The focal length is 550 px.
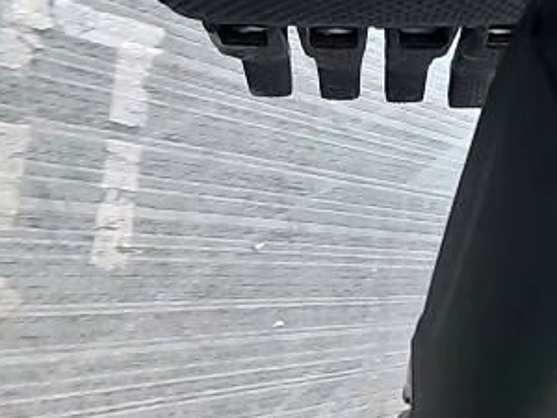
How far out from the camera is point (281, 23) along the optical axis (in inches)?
3.63

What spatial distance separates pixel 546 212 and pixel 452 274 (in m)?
0.02

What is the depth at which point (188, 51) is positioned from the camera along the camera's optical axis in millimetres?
636

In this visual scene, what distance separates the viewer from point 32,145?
56.2 cm

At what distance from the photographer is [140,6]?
0.62 m

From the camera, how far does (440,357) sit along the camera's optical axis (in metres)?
0.06

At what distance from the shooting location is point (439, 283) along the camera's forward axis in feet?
0.20

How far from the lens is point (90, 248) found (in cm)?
57.9

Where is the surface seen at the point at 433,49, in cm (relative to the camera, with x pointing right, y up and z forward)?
(3.2, 3.3, 10.9)

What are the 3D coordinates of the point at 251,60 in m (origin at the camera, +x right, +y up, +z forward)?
(-0.006, 0.036, 0.134)

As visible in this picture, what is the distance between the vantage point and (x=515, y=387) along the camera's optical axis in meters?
0.05

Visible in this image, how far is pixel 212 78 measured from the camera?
64.8cm

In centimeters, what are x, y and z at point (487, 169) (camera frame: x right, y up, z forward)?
(2.0, 0.4, 5.0)

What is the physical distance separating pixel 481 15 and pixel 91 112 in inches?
22.06
